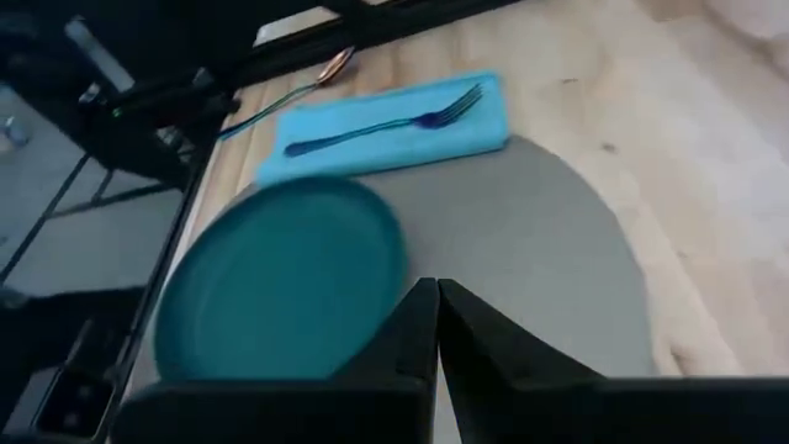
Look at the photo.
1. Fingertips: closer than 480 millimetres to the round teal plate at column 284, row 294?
Yes
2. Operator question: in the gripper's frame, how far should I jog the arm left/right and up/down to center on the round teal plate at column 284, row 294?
Left by 98 millimetres; down by 103 millimetres
